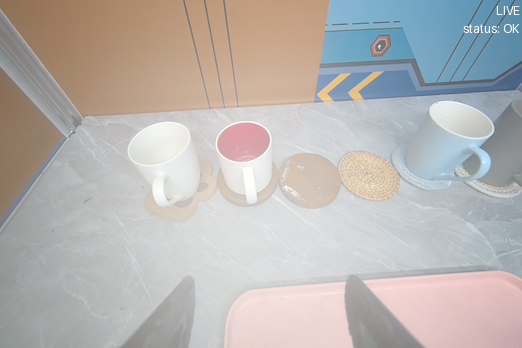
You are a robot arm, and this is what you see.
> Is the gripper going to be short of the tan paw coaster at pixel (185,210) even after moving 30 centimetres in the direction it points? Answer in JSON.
{"value": false}
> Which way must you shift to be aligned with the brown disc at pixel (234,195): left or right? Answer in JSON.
{"value": "left"}
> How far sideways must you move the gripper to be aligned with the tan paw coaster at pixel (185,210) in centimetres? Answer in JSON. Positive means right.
{"right_cm": -13.4}
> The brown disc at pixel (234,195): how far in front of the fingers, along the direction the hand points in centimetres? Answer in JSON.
{"value_cm": 23.6}
